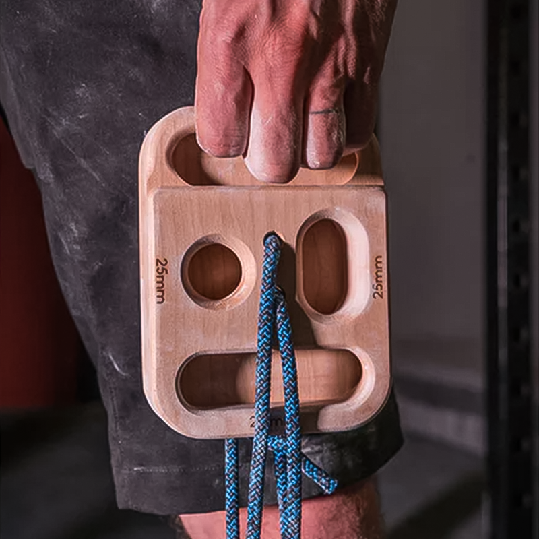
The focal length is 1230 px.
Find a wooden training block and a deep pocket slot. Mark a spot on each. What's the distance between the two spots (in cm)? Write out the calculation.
Wooden training block: at (228, 277), depth ≈ 51.3 cm
Deep pocket slot: at (240, 378), depth ≈ 51.2 cm
Difference across the image ≈ 4.2 cm
Depth difference = 51.3 - 51.2 = 0.1 cm
Distance = √(difference across the image² + depth difference²) = √(4.2² + 0.1²) = 4.2 cm
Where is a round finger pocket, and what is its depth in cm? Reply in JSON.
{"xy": [217, 271], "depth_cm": 50.9}
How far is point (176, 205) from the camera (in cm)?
48.2
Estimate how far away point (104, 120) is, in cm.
54.9
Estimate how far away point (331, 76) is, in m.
0.462
